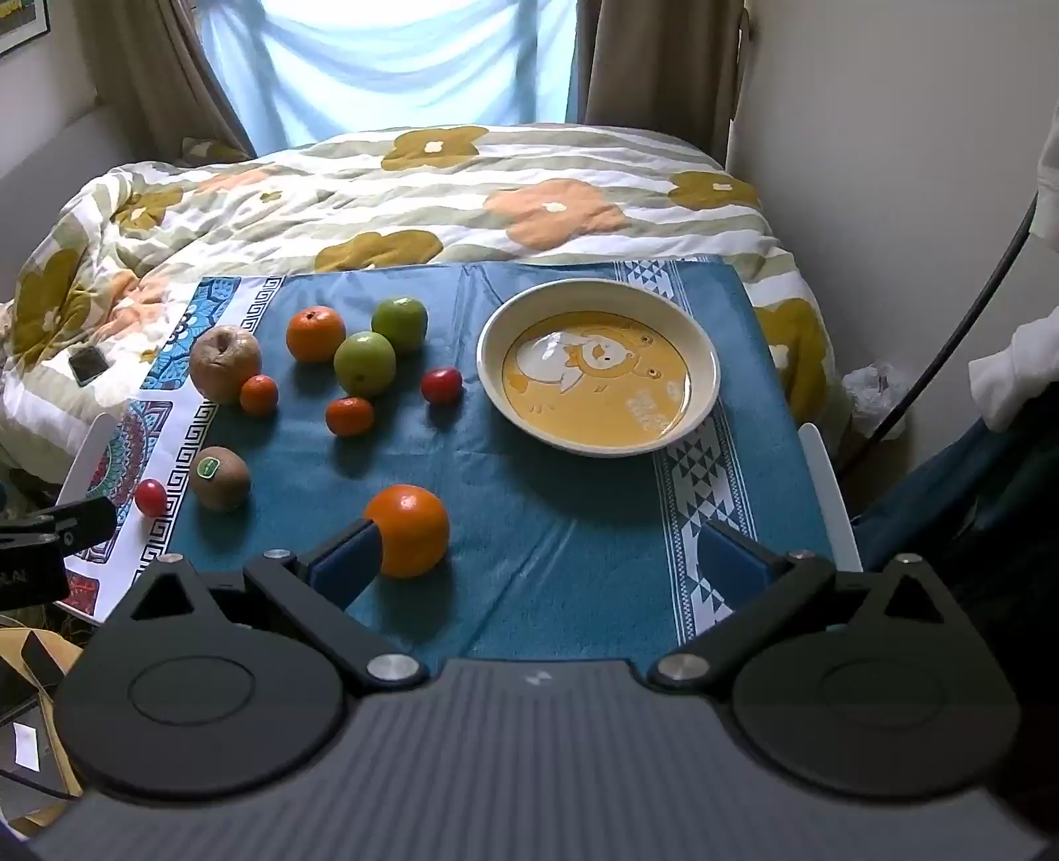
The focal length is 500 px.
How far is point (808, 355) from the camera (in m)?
0.69
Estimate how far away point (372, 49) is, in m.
1.25
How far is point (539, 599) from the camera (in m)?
0.30
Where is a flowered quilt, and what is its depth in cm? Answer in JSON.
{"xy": [527, 193], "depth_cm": 99.8}
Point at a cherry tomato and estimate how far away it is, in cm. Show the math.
Position in the image: (443, 384)
Edge pixels: (421, 386), (462, 386)
Apparent size = 462 - 421 = 41 px
True size ≈ 3.3 cm
Distance from the camera = focal length * true size / apparent size = 500 * 3.3 / 41 = 40.2 cm
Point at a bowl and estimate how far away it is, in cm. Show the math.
Position in the image: (594, 378)
Edge pixels: (477, 367), (719, 367)
Apparent size = 719 - 477 = 242 px
True size ≈ 19.7 cm
Distance from the camera = focal length * true size / apparent size = 500 * 19.7 / 242 = 40.7 cm
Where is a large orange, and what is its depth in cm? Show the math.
Position in the image: (410, 518)
Edge pixels: (395, 485), (424, 573)
Apparent size = sqrt((424 - 395)^2 + (573 - 485)^2) = 93 px
True size ≈ 5.8 cm
Distance from the camera = focal length * true size / apparent size = 500 * 5.8 / 93 = 31.2 cm
